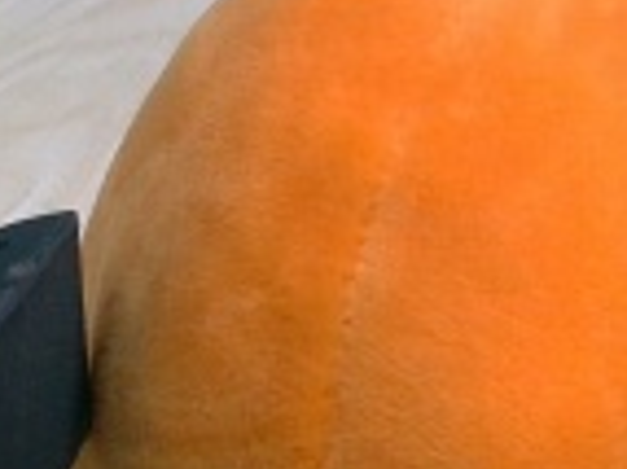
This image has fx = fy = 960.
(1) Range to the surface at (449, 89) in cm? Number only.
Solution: 8.5
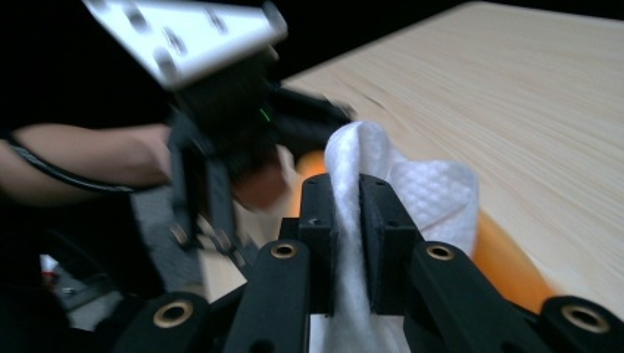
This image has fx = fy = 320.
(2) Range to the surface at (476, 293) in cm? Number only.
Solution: 5.4
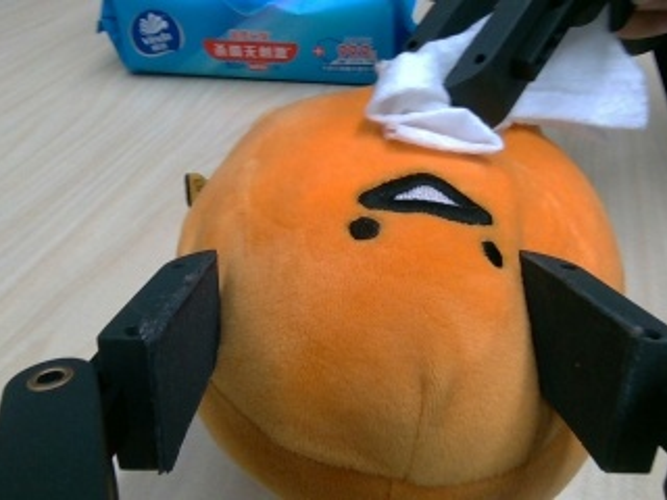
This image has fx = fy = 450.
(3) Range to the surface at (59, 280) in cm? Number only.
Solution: 19.2
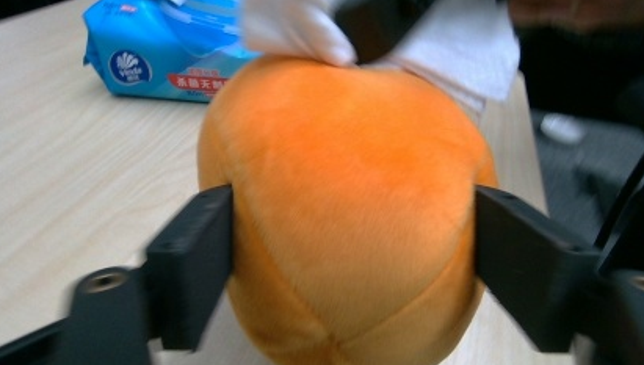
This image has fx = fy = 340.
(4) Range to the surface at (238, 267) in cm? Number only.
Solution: 8.3
